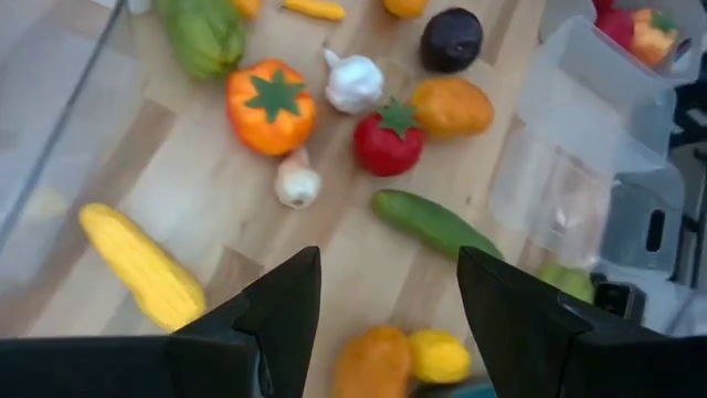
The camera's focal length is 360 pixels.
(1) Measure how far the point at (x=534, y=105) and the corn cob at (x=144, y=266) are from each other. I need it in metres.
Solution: About 0.475m apart.
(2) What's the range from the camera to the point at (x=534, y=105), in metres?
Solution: Maybe 0.468m.
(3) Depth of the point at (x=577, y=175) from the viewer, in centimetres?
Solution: 47.3cm from the camera.
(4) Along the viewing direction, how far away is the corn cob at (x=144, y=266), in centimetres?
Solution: 26.8cm or so.
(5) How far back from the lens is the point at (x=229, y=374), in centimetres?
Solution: 4.9cm from the camera.
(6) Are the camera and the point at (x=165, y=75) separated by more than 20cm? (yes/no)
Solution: yes
